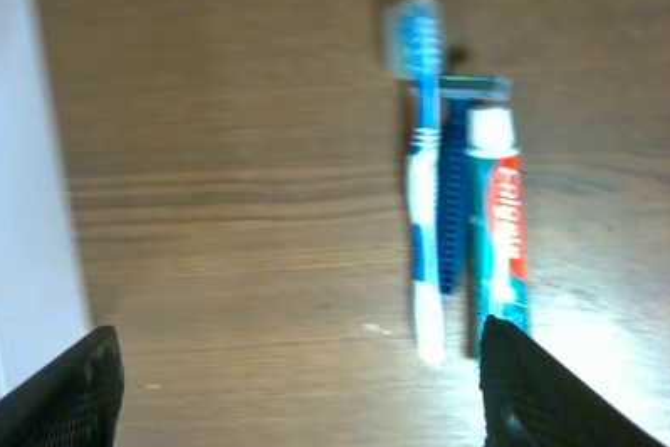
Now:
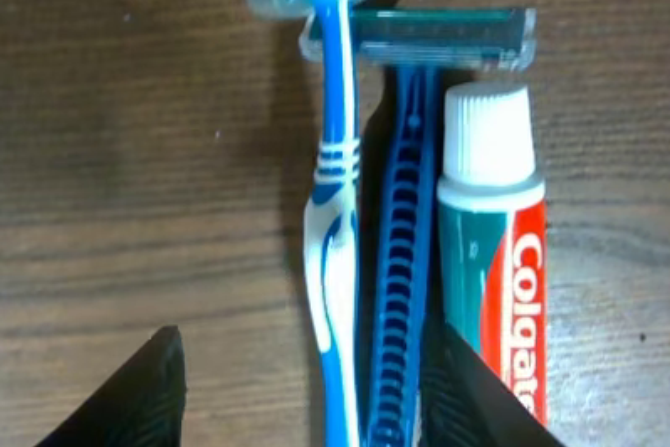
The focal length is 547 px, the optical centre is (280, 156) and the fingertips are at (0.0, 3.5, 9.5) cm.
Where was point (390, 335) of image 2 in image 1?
[450, 219]
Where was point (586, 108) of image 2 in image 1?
[539, 118]
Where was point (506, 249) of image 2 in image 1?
[499, 174]
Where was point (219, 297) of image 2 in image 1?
[367, 203]
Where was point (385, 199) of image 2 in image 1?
[446, 156]
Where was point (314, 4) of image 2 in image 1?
[417, 74]
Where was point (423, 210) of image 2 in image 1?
[463, 160]
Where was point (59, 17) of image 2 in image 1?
[308, 78]
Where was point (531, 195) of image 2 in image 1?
[509, 152]
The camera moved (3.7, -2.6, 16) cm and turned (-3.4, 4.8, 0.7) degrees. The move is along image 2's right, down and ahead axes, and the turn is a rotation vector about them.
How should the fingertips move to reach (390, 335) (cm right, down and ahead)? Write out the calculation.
In image 1: (450, 219)
Lens distortion: small
Without the rotation = (450, 219) rotated by (3.4, -4.8, -0.7) degrees = (401, 184)
Parallax in y = 184 − 335 = -151 px
Pixels from centre = 184 − 156 = 28 px
Depth = (focal length × move down − pixels from centre × move ahead) ÷ parallax = (547 × (-2.6) − 28 × 16) ÷ (-151) = (-1422.2 − 448) ÷ (-151) = -1870.2 ÷ (-151) = 12.4 cm
Right of the camera = (x − centre x) × depth ÷ focal length = (390 − 280) × 12.4 ÷ 547 = 2.5 cm
Down from the camera = (y − centre y) × depth ÷ focal length = (335 − 156) × 12.4 ÷ 547 = 4.1 cm
From the fingertips = (right, down, depth) − fingertips = (2.5, 4.1, 12.4) − (0.0, 3.5, 9.5) = (2.5, 0.6, 2.9) cm
Between the fingers? no
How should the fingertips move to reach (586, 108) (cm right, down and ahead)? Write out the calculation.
In image 1: (539, 118)
Lens distortion: small
Without the rotation = (539, 118) rotated by (3.4, -4.8, -0.7) degrees = (486, 84)
Parallax in x = 486 − 586 = -100 px
Pixels from centre = 486 − 280 = 206 px
Depth = (focal length × move right − pixels from centre × move ahead) ÷ parallax = (547 × 3.7 − 206 × 16) ÷ (-100) = (2023.9 − 3296) ÷ (-100) = -1272.1 ÷ (-100) = 12.7 cm
Right of the camera = (x − centre x) × depth ÷ focal length = (586 − 280) × 12.7 ÷ 547 = 7.1 cm
Down from the camera = (y − centre y) × depth ÷ focal length = (108 − 156) × 12.7 ÷ 547 = -1.1 cm
From the fingertips = (right, down, depth) − fingertips = (7.1, -1.1, 12.7) − (0.0, 3.5, 9.5) = (7.1, -4.6, 3.2) cm
Between the fingers? no
